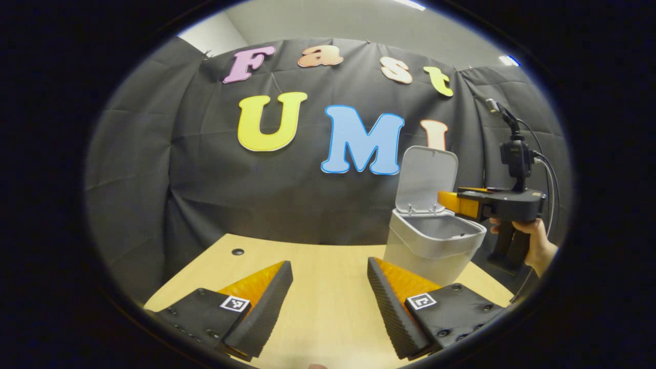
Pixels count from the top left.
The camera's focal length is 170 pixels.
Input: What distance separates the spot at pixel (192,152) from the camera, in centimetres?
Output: 62.0 cm
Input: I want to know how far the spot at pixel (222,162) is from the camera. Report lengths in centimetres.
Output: 64.0 cm
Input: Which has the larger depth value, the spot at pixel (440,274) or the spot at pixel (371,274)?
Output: The spot at pixel (440,274)
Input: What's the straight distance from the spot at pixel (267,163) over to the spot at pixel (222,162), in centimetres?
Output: 23.1 cm
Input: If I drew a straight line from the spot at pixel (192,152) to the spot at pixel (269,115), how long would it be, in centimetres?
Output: 46.4 cm
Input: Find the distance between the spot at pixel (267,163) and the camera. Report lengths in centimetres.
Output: 64.9 cm
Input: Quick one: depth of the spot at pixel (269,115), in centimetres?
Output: 61.6 cm
